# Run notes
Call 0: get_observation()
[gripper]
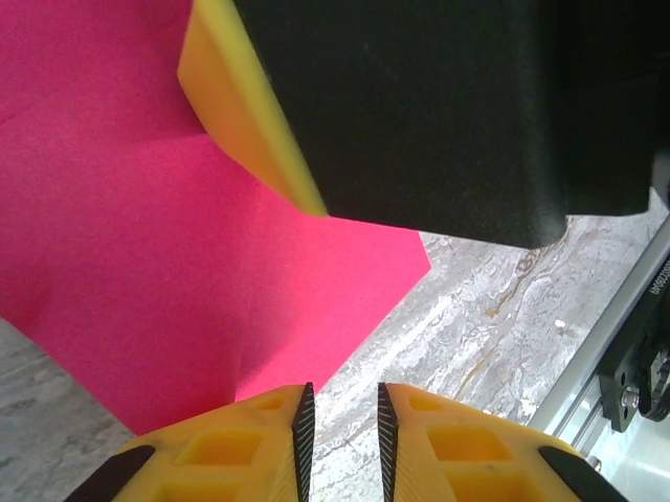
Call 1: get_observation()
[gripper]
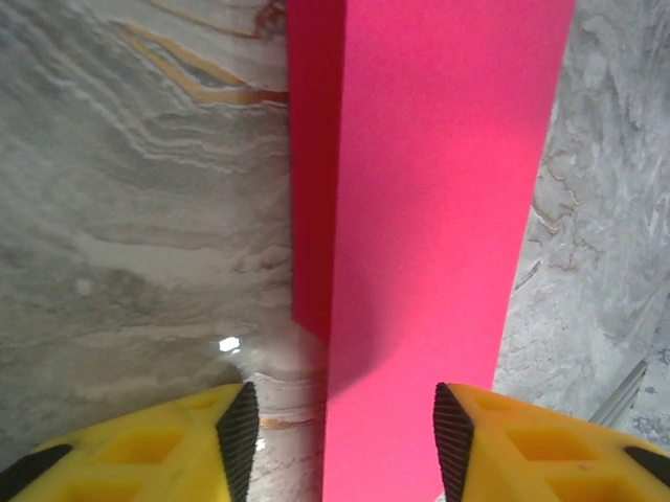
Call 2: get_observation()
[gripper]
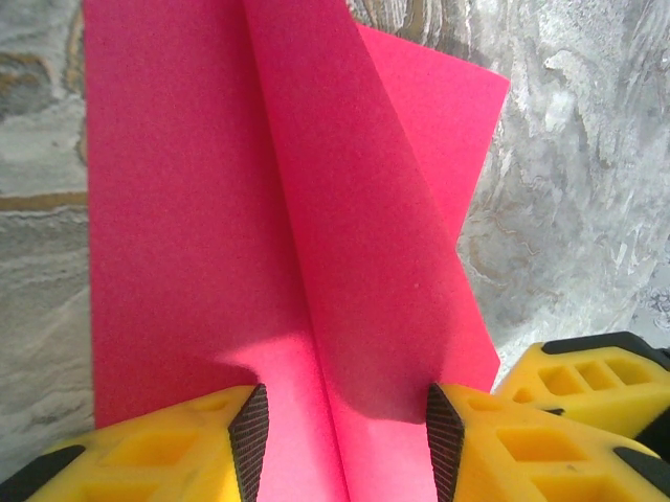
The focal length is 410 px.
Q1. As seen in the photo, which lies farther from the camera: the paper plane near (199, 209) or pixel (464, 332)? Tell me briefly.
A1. Farther: pixel (464, 332)

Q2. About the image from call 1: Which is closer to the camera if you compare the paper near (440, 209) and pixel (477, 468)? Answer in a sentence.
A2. Pretty sure it's pixel (477, 468).

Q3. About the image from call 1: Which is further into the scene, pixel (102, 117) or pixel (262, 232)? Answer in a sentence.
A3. It would be pixel (262, 232).

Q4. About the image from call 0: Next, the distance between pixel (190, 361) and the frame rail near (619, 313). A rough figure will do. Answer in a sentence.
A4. It's about 28 centimeters.

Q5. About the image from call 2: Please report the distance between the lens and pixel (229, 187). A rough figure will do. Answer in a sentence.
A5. It's roughly 7 centimeters from the lens.

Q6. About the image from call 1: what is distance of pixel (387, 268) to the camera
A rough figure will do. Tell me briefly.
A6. 9 centimeters, roughly.

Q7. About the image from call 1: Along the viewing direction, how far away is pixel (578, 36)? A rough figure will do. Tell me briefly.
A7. 15 centimeters from the camera.

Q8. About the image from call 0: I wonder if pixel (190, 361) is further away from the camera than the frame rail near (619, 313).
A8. no

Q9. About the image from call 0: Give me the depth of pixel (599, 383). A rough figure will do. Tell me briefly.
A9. Looks like 26 centimeters.

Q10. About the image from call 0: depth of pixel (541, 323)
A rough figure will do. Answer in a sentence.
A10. I'd estimate 20 centimeters.

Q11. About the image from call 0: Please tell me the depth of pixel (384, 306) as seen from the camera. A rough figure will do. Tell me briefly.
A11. 13 centimeters.

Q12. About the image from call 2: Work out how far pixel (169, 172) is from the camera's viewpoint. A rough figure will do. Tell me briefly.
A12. Roughly 6 centimeters.

